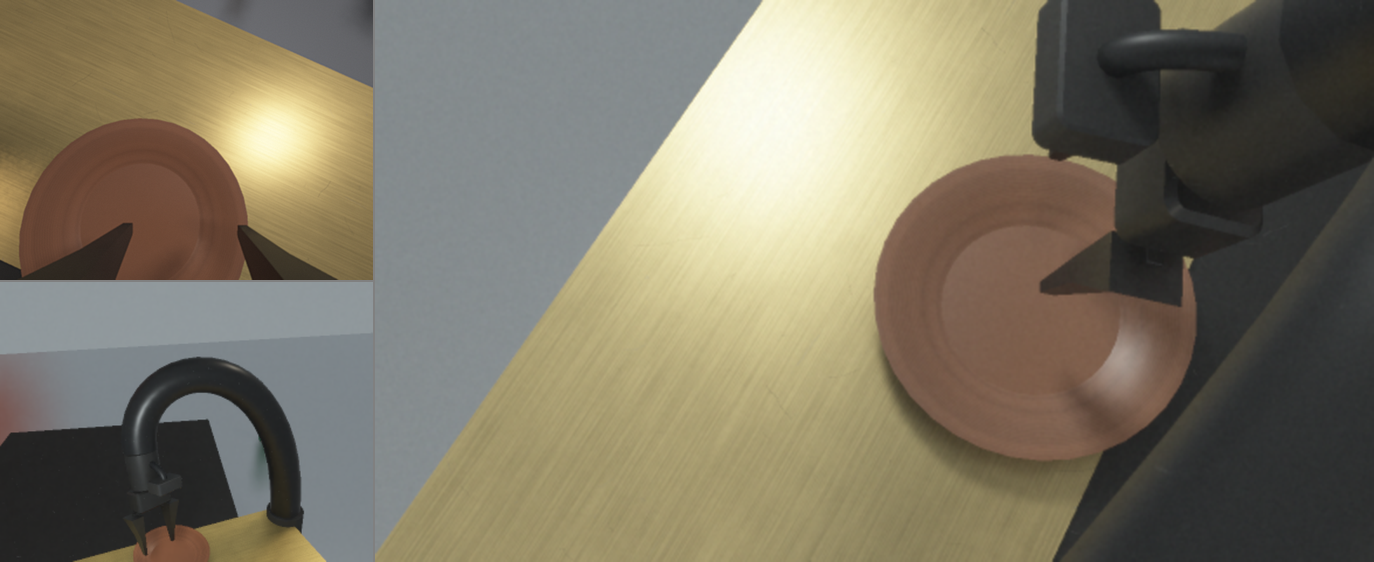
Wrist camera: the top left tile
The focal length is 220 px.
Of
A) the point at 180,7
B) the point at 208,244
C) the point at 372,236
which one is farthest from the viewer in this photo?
the point at 180,7

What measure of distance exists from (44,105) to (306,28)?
122.0 cm

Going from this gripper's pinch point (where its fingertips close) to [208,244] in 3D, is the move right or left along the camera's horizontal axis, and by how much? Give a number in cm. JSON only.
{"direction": "right", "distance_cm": 1.9}

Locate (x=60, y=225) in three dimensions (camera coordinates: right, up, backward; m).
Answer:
(-0.095, -0.065, -0.166)

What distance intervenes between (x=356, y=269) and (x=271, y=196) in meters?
0.094

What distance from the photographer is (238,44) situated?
9.29 inches

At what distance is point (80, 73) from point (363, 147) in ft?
0.942

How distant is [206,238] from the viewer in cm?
17.7

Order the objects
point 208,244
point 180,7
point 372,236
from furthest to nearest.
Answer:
point 180,7, point 372,236, point 208,244

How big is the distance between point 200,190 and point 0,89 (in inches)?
7.89

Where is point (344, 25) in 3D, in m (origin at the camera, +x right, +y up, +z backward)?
(0.781, 0.568, -1.083)

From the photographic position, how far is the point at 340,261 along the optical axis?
0.190 metres

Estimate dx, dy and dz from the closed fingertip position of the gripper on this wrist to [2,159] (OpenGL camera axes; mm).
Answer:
(-153, 40, -44)

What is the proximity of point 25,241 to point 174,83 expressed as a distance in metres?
0.175

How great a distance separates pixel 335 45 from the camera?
104.6cm

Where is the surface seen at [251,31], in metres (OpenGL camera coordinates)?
(0.303, 0.506, -1.017)

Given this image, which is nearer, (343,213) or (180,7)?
(343,213)

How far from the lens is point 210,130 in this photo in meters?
0.208

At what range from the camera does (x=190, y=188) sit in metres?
0.188

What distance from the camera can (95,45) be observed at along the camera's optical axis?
0.218 m

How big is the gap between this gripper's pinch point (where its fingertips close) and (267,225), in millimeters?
90

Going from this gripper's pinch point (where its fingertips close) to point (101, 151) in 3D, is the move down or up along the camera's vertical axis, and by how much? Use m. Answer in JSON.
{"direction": "up", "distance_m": 0.047}

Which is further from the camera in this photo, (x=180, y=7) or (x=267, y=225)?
(x=180, y=7)

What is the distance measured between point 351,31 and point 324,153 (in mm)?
1229

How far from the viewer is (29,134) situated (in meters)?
0.190

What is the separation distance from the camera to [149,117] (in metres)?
0.205
